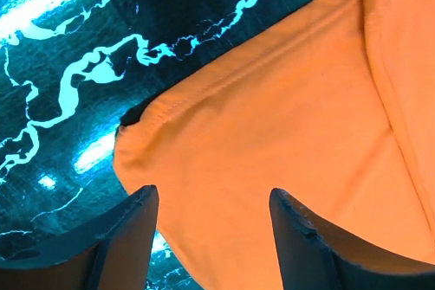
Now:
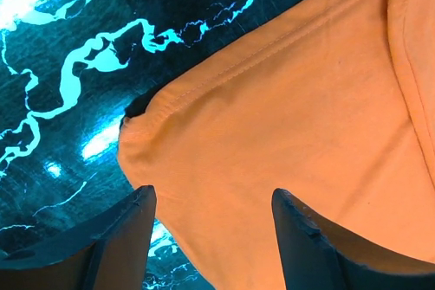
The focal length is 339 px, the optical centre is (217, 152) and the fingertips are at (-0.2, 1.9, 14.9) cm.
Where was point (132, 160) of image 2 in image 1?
[127, 167]
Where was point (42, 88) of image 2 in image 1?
[41, 99]
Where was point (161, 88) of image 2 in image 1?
[154, 99]
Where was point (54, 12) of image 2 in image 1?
[54, 28]
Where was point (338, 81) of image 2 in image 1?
[321, 92]
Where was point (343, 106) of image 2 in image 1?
[327, 116]
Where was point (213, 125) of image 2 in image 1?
[204, 132]
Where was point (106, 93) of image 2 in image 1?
[102, 104]
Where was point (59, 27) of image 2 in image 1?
[59, 42]
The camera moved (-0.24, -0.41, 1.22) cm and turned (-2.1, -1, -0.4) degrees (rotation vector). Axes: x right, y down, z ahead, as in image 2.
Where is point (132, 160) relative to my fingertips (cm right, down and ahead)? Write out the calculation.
Same point in image 1: (127, 167)
Lens distortion: small
Corrected for the turn = (127, 167) rotated by (2.1, 1, 0.4) degrees = (133, 154)
Shift in y = 154 - 160 = -6 px, too small to triangulate
Estimated depth ≈ 22.2 cm
Right of the camera = (x - centre x) * depth / focal length = (132 - 217) * 22.2 / 339 = -5.6 cm
Down from the camera = (y - centre y) * depth / focal length = (160 - 152) * 22.2 / 339 = 0.5 cm
Offset = (right, down, depth) - fingertips = (-5.6, 0.5, 22.2) - (-0.2, 1.9, 14.9) = (-5.4, -1.4, 7.3) cm
If I closed now, would that point be between the fingertips? no
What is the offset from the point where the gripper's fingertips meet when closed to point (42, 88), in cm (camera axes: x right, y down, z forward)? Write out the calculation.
Same point in image 1: (41, 99)
Lens distortion: small
Corrected for the turn = (41, 99) rotated by (2.1, 1, 0.4) degrees = (48, 86)
Shift in x = 48 - 42 = 6 px, too small to triangulate
Estimated depth ≈ 19.5 cm
Right of the camera = (x - centre x) * depth / focal length = (42 - 217) * 19.5 / 339 = -10.1 cm
Down from the camera = (y - centre y) * depth / focal length = (88 - 152) * 19.5 / 339 = -3.7 cm
Offset = (right, down, depth) - fingertips = (-10.1, -3.7, 19.5) - (-0.2, 1.9, 14.9) = (-9.9, -5.6, 4.6) cm
If I closed now, would that point be between the fingertips? no
